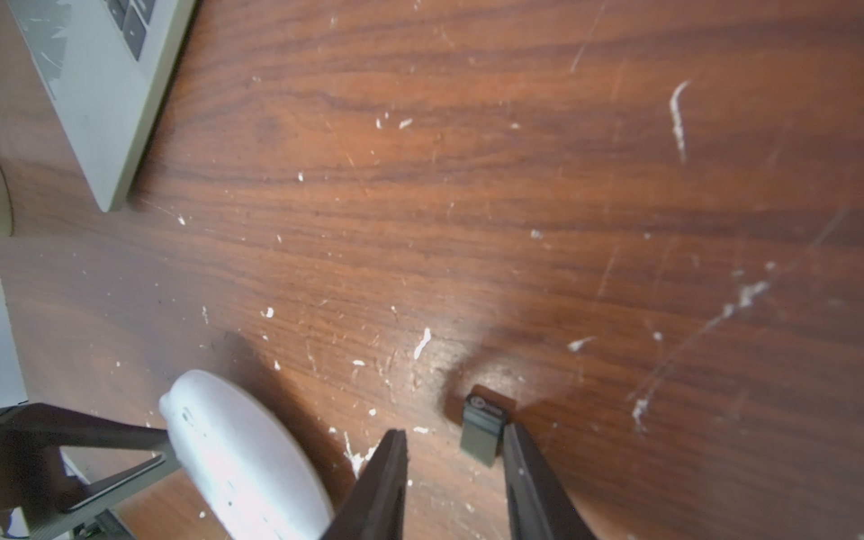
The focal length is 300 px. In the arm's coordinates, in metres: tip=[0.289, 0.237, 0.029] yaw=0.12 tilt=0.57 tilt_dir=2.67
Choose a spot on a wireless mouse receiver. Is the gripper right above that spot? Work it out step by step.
Wireless mouse receiver: at (484, 427)
Spot straight below the gripper: (458, 426)
Error right in the picture ≈ 0.011 m
Error up in the picture ≈ 0.005 m
Picture right, in the arm's axes = (cos(yaw), sin(yaw)) = (cos(0.12), sin(0.12)) = (0.993, 0.120)
Picture up, in the arm's axes = (-sin(yaw), cos(yaw)) = (-0.120, 0.993)
Move = error right × picture right + error up × picture up = 0.011 × (0.993, 0.120) + 0.005 × (-0.120, 0.993) = (0.010, 0.006) m
Target = tip + move = (0.289, 0.237) + (0.010, 0.006) = (0.299, 0.243) m
Distance to move = √(0.010² + 0.006²) = 0.012 m
Lined up (within 0.02 m)? 0.012 < 0.02, so yes
